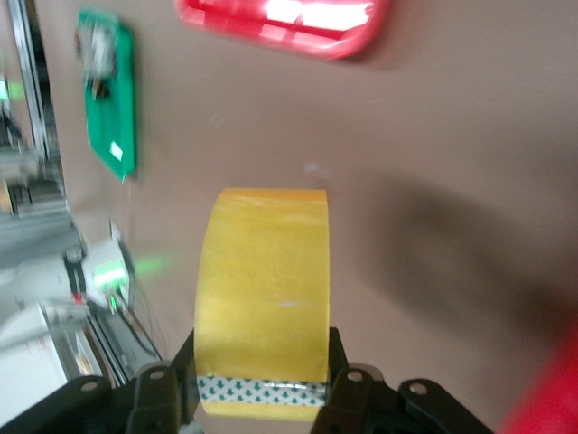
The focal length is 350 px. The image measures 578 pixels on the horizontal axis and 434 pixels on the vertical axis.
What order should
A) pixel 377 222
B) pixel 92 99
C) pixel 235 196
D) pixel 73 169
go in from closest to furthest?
pixel 235 196 < pixel 377 222 < pixel 92 99 < pixel 73 169

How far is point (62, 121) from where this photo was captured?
1.272 metres

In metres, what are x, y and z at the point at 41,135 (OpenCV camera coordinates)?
(-1.366, -0.454, 1.888)

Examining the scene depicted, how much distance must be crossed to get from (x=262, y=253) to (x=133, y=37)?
2.324ft

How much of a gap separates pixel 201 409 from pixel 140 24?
0.819 meters

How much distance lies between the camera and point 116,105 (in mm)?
804

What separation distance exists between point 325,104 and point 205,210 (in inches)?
12.33

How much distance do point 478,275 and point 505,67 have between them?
0.502 ft

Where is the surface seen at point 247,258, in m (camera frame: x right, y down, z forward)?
(-0.017, 0.015, 0.135)

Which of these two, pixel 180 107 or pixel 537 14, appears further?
pixel 180 107

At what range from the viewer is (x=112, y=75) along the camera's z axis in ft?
2.383

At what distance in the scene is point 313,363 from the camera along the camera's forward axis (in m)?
0.127

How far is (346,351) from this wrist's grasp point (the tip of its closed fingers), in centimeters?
27.1

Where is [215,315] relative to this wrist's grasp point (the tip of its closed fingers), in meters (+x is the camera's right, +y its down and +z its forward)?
(-0.017, -0.024, -0.034)

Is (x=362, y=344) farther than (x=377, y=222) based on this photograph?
Yes

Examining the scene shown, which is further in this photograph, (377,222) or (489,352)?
(377,222)

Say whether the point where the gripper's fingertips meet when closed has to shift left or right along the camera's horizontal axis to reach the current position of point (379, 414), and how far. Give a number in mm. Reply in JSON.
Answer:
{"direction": "right", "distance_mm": 37}

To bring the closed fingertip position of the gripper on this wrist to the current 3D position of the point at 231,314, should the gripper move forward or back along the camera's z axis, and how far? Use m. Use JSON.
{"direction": "back", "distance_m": 0.034}

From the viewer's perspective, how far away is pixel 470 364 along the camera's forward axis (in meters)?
0.296

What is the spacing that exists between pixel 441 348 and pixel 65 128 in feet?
4.648

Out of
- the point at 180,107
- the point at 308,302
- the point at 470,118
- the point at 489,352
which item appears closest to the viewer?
the point at 308,302

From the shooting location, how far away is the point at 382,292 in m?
0.351

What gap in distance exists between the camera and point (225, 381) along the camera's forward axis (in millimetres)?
130

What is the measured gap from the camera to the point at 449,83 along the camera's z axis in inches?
10.35

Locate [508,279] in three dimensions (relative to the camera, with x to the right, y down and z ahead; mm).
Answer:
(163, 46, 259)

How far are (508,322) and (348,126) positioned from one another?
0.216 meters

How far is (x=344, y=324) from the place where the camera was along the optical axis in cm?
40.0
